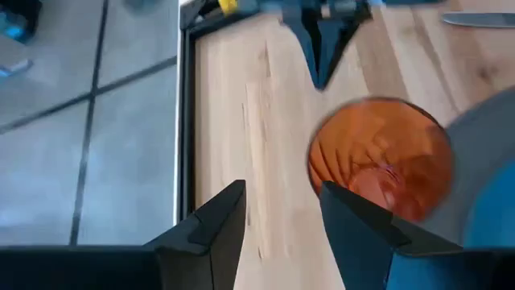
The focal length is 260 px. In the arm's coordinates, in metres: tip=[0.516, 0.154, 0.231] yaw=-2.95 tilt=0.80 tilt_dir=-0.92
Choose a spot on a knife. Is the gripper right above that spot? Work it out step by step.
Knife: at (491, 20)
Going straight down, the gripper lands at: (351, 225)
Gap right in the picture ≈ 0.185 m
Gap up in the picture ≈ 0.225 m
Picture right, in the arm's axes = (cos(yaw), sin(yaw)) = (cos(-2.95), sin(-2.95)) = (-0.982, -0.190)
Picture up, in the arm's axes = (-sin(yaw), cos(yaw)) = (0.190, -0.982)
Move = gap right × picture right + gap up × picture up = 0.185 × (-0.982, -0.190) + 0.225 × (0.190, -0.982) = (-0.139, -0.256) m
New position = tip + move = (0.516, 0.154) + (-0.139, -0.256) = (0.377, -0.102) m
Length of the move = √((-0.139)² + (-0.256)²) = 0.291 m
Lined up (within 0.02 m)? 0.291 ≥ 0.02, so no
